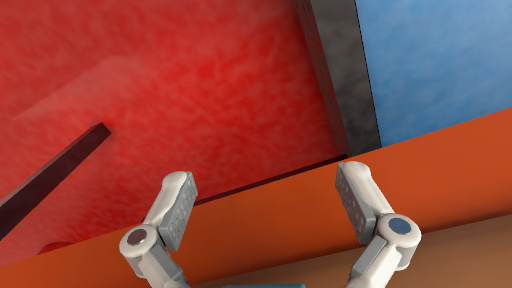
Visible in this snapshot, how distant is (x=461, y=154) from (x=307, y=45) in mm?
731

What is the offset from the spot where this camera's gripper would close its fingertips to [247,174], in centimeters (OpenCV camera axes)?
(-4.5, 13.1, 102.2)

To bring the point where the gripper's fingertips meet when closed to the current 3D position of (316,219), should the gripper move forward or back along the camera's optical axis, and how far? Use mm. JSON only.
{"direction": "forward", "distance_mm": 48}

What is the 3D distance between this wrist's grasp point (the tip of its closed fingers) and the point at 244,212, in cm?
9.4

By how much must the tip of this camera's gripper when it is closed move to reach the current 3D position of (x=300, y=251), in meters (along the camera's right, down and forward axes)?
(0.025, 0.053, 0.034)

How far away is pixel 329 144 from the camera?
1038 mm

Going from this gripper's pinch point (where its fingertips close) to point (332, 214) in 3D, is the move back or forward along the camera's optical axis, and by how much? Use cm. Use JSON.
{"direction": "forward", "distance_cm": 4.6}

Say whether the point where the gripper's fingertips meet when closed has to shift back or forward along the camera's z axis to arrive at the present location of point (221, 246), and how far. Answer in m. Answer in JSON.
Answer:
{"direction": "forward", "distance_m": 0.064}

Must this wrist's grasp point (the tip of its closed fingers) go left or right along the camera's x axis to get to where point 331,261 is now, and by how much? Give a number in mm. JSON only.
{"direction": "right", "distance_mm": 37}

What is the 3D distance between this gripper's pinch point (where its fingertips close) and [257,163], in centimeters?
98.7

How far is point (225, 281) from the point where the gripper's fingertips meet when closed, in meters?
0.078

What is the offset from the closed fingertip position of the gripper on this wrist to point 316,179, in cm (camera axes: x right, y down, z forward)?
(4.6, 1.3, 7.8)

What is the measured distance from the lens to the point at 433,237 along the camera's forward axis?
0.390 feet

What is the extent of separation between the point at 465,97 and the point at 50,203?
1.849 metres

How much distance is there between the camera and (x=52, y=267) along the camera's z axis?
0.255 m

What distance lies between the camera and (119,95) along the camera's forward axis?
0.929m

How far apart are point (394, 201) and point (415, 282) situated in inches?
2.18

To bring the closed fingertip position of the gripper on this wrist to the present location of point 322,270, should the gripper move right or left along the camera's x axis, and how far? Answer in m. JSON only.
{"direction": "right", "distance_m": 0.032}

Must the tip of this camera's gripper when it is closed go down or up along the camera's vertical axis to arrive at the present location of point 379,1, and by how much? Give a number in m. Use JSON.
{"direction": "up", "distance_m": 0.331}

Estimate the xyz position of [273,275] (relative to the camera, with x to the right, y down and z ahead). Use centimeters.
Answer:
(1.0, 7.6, 13.7)
